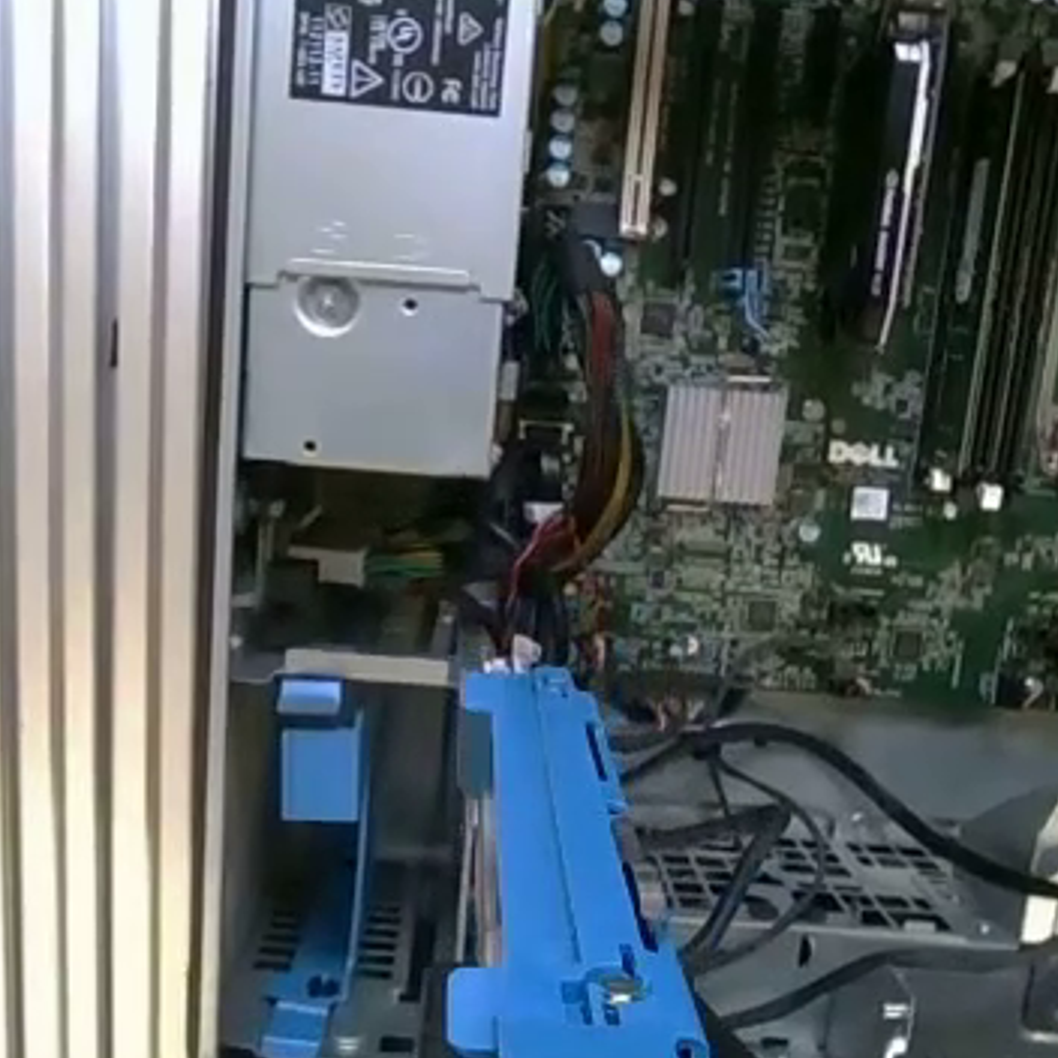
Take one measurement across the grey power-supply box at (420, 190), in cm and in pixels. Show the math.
Actual size ~ 6.8 cm
Endpoints: (247, 182), (520, 195)
Apparent size = sqrt((520 - 247)**2 + (195 - 182)**2) = 273 px
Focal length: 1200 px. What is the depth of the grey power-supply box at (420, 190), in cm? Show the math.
Distance = focal length * actual size / apparent size = 1200 * 6.8 / 273 = 29.9 cm
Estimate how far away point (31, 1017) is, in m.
0.547
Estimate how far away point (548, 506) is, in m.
0.422
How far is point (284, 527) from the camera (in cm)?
35.7
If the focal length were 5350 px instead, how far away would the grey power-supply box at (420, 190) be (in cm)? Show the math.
Distance = focal length * actual size / apparent size = 5350 * 6.8 / 273 = 133.3 cm
